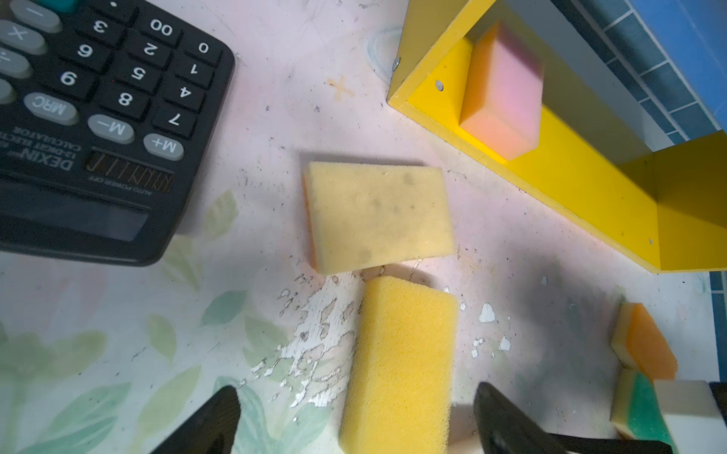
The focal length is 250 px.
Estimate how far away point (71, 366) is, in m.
0.12
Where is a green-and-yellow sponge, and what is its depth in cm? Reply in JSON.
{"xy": [641, 409], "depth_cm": 30.6}
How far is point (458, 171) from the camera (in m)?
0.25
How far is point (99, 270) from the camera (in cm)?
13.3
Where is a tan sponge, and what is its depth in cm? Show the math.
Location: (378, 216)
Edges: (372, 164), (385, 264)
Apparent span = sqrt((385 - 372)^2 + (264 - 164)^2) = 101 px
True span ≈ 6.8 cm
Distance from the camera = focal length * true span / apparent span = 250 * 6.8 / 101 = 16.8 cm
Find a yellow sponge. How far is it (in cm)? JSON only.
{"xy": [401, 365], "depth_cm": 17.0}
